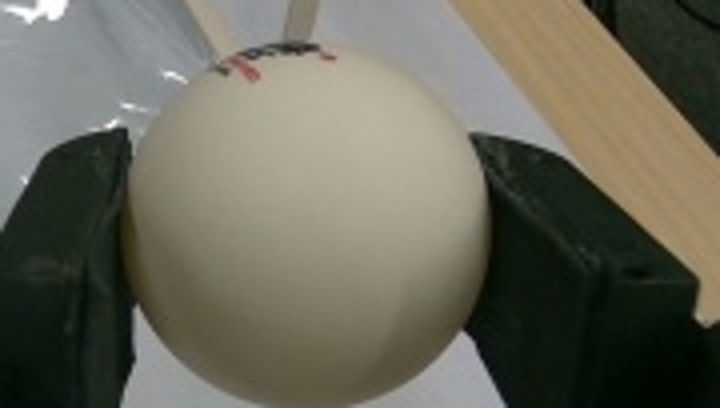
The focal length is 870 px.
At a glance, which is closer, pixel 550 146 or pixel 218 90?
pixel 218 90

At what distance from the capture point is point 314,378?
8.4cm

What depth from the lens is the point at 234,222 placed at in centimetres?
8.0

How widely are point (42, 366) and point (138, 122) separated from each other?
0.27 m

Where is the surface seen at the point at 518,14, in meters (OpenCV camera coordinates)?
(0.078, -0.096, 0.450)

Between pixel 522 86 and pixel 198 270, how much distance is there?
359 millimetres

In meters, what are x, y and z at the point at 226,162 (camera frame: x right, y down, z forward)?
(-0.013, -0.004, 0.082)

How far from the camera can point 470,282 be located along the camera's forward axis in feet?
0.29

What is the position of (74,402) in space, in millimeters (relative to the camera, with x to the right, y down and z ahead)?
(-23, 16, 68)

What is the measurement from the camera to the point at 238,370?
0.08 m

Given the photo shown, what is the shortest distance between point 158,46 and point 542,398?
29.1cm

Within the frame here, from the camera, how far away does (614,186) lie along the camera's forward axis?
409 millimetres

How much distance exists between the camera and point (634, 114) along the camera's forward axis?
44.4 centimetres

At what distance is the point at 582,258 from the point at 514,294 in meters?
0.01

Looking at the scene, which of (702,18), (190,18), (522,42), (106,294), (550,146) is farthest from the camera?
(702,18)

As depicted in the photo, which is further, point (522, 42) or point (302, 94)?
point (522, 42)

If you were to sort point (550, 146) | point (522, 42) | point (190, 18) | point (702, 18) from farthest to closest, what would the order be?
1. point (702, 18)
2. point (522, 42)
3. point (550, 146)
4. point (190, 18)

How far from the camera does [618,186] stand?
1.344 ft

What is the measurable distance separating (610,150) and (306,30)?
18.4 cm

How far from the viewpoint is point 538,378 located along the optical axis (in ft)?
0.27

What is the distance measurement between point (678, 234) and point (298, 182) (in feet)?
1.18

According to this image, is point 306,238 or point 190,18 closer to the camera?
point 306,238

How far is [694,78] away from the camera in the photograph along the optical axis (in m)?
1.45
